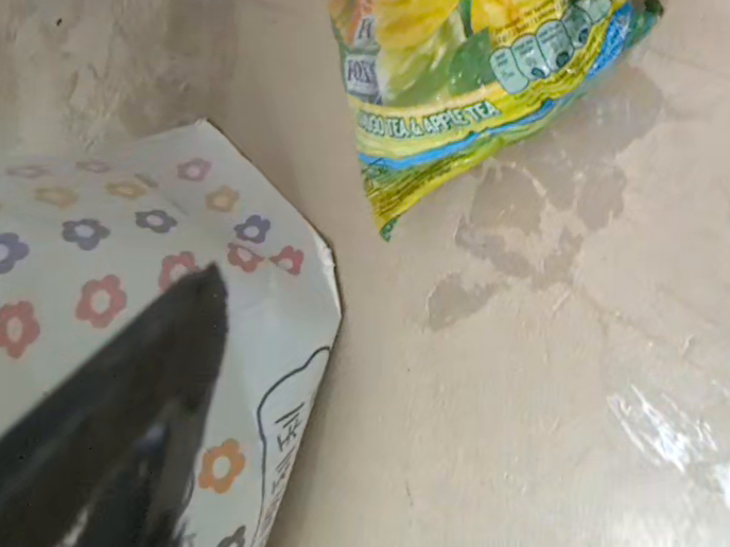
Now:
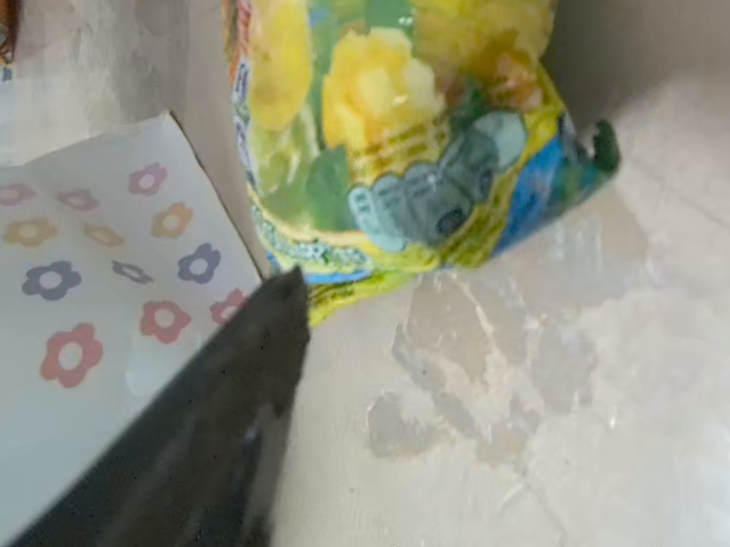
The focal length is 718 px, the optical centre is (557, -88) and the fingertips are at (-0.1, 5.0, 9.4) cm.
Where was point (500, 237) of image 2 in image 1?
[591, 67]
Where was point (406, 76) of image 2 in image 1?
out of view
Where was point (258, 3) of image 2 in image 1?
out of view
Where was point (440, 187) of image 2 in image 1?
[560, 34]
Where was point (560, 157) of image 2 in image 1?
[628, 14]
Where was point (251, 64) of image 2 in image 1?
[378, 14]
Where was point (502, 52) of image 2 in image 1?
out of view
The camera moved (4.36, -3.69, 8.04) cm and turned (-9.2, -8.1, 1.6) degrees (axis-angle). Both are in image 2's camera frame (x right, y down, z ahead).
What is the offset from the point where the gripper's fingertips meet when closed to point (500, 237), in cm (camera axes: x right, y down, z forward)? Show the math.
In image 1: (591, 67)
Lens distortion: small
With the camera's turn undone = (591, 67) rotated by (9.2, 8.1, -1.6) degrees = (695, -52)
Disparity in y = -52 - 237 = -289 px
Pixels from centre = -52 - (-88) = 36 px
Depth = (focal length * move down - pixels from centre * move ahead) / disparity = (718 * (-3.69) - 36 * 8.04) / (-289) = (-2649.42 - 289.44) / (-289) = -2938.86 / (-289) = 10.2 cm
Right of the camera: about -0.8 cm
Down from the camera: about 4.3 cm
From the fingertips = (right, down, depth) - fingertips = (-0.8, 4.3, 10.2) - (-0.1, 5.0, 9.4) = (-0.7, -0.7, 0.8) cm
Would closing now pinch that exact spot? maybe
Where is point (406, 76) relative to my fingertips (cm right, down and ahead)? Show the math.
In image 1: out of view, so can't triangulate
Estimated depth: about 10.4 cm
Right of the camera: about -2.2 cm
Down from the camera: about 2.2 cm
From the fingertips = (right, down, depth) - fingertips = (-2.2, 2.2, 10.4) - (-0.1, 5.0, 9.4) = (-2.1, -2.8, 1.0) cm
Would closing now pinch that exact spot? no
